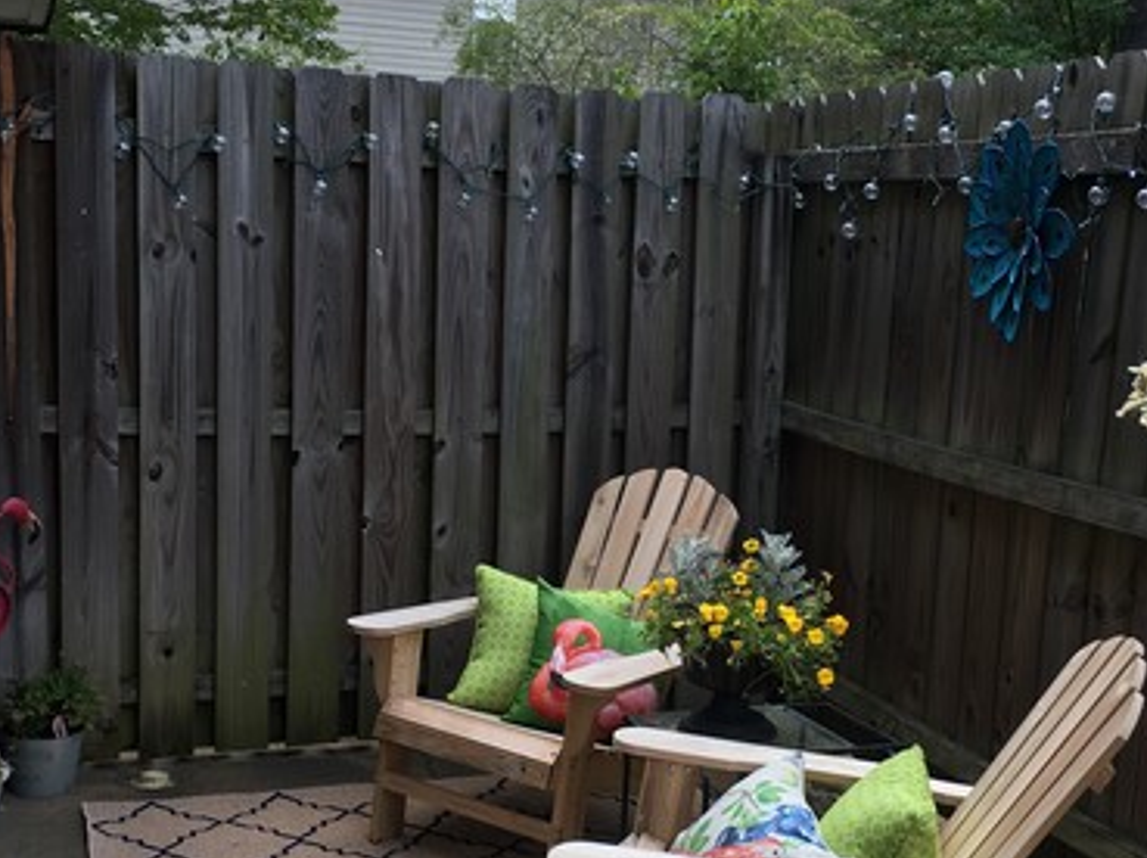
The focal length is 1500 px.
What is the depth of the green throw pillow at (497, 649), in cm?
377.5
